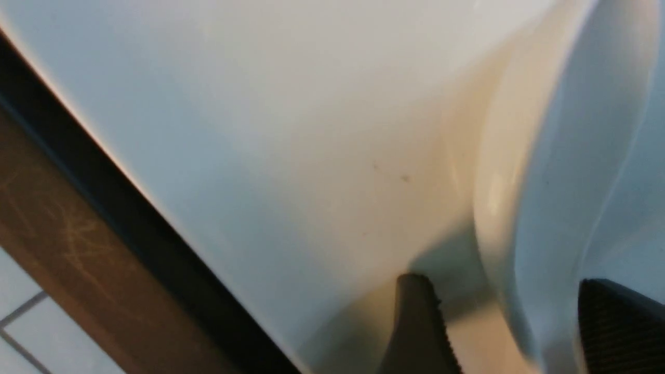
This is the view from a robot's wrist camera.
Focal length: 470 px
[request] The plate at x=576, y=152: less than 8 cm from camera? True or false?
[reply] false
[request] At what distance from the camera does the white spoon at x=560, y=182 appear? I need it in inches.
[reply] That's 4.1 in.
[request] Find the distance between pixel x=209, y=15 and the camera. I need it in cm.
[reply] Roughly 9.0 cm.
